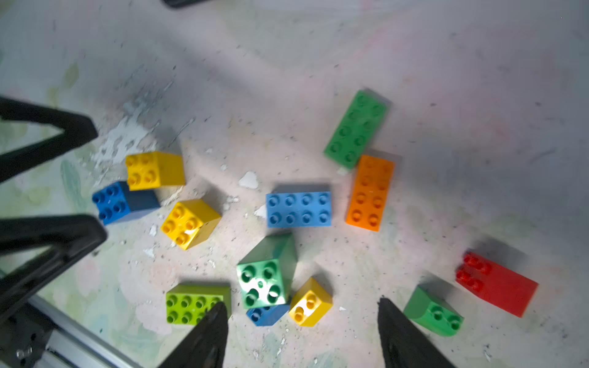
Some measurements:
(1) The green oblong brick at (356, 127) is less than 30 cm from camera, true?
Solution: yes
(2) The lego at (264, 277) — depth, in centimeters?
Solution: 14.5 cm, roughly.
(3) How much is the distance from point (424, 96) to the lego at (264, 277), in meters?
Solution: Straight line: 0.218 m.
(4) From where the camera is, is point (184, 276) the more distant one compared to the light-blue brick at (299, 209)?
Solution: yes
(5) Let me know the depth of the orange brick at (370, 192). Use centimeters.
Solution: The orange brick at (370, 192) sits about 19.6 cm away.
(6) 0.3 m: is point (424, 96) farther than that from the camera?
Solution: no
